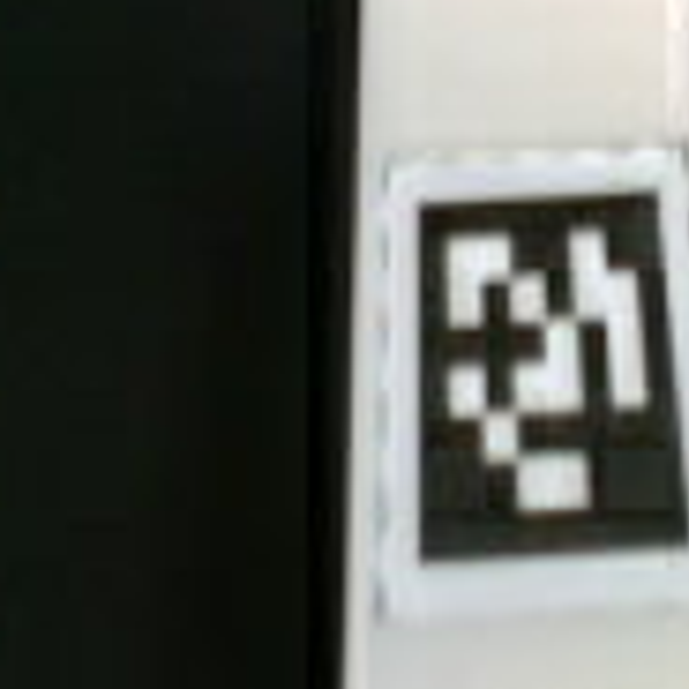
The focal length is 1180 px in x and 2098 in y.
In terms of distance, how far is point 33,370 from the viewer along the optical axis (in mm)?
133

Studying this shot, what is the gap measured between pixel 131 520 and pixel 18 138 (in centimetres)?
3.5

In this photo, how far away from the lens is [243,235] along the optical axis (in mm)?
139

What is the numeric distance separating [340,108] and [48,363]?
3.8 centimetres

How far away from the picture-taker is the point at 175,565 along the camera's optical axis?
124 mm

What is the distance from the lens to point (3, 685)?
120mm

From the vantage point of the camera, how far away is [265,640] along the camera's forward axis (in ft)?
0.393

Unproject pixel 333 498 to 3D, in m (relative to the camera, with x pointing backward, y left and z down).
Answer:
(-0.126, 0.001, 0.009)

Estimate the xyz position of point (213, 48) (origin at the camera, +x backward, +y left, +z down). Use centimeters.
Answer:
(-15.0, 1.6, -2.1)

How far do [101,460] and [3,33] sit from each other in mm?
40

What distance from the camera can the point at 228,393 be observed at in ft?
0.430

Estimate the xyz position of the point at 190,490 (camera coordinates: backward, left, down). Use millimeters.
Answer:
(-127, 16, 9)

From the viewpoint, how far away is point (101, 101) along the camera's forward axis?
0.148 meters

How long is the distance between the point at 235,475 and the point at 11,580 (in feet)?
0.074

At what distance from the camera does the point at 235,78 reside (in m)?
0.149

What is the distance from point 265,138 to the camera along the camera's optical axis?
0.475 ft
